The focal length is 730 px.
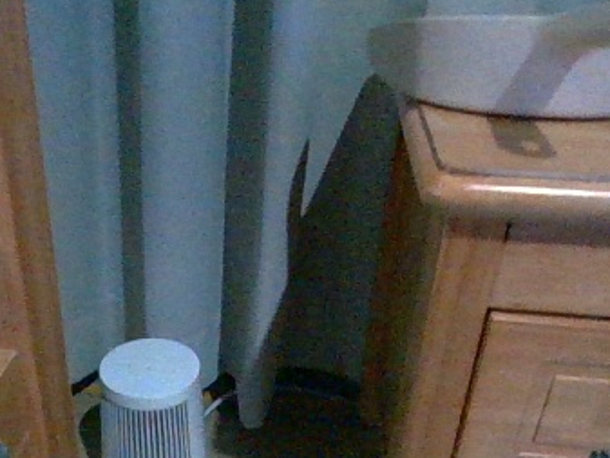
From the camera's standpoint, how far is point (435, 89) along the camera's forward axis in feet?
1.892

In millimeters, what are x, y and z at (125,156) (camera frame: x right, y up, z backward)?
(-207, 83, -832)

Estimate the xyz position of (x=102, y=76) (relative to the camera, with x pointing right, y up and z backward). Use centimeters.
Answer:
(-22.4, 16.6, -80.1)

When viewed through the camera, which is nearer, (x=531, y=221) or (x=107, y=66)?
(x=531, y=221)

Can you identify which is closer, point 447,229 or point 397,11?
point 447,229

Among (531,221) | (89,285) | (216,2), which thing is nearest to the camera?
(531,221)

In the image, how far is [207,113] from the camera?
768mm

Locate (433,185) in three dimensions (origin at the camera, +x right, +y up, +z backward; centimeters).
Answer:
(7.3, 2.4, -43.5)

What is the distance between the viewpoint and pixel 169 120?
75.8 cm

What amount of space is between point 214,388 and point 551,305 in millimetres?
593

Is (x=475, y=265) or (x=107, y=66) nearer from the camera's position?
(x=475, y=265)

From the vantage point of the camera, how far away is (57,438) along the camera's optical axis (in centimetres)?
45.4

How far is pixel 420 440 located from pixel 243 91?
0.427 meters

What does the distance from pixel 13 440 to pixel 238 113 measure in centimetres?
48.5

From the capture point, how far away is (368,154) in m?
0.831

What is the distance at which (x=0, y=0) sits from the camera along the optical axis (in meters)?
0.351

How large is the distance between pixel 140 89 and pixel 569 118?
423mm

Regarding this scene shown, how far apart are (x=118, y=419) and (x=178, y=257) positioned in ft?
0.648

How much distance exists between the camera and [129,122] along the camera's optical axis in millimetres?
806

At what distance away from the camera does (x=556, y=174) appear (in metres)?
0.438

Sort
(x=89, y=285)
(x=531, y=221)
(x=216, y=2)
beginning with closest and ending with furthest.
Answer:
(x=531, y=221) → (x=216, y=2) → (x=89, y=285)

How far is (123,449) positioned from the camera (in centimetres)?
74.5

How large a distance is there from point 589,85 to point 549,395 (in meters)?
0.215
